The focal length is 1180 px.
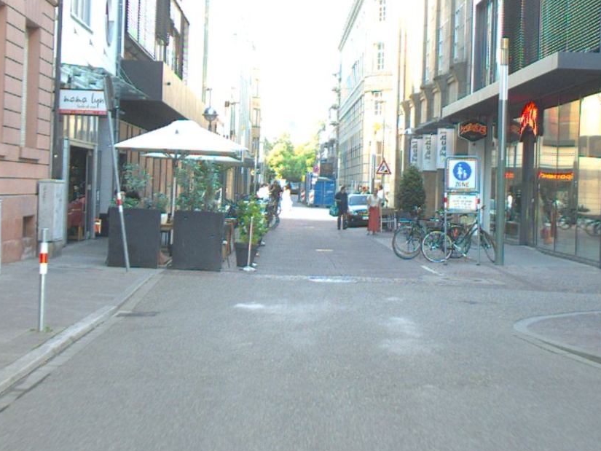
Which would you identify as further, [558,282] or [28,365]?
[558,282]

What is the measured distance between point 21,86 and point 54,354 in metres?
10.3

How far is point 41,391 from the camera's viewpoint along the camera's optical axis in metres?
8.98

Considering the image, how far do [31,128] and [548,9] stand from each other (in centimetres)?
1375

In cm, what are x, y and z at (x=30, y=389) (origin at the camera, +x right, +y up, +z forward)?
(-210, -121, 914)

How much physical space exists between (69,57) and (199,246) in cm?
628

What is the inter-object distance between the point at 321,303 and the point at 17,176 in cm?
680

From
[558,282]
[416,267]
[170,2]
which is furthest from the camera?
[170,2]

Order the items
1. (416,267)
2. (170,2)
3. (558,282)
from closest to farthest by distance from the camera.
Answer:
(558,282) → (416,267) → (170,2)

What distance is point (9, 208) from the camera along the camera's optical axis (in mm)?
19338

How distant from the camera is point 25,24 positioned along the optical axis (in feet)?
66.0

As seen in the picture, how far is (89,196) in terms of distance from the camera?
28.5 m

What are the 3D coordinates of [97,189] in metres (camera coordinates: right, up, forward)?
(-5.02, 0.85, 28.84)

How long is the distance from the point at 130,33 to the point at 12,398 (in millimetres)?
24829

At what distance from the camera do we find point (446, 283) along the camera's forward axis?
1997 centimetres

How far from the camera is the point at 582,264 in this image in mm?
25968

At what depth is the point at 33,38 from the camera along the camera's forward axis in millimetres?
21697

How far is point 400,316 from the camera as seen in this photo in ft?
47.8

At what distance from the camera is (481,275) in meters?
21.8

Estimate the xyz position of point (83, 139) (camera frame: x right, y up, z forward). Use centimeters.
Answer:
(-500, 189, 2689)

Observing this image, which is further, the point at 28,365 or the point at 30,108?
the point at 30,108

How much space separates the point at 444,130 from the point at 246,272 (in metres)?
23.6
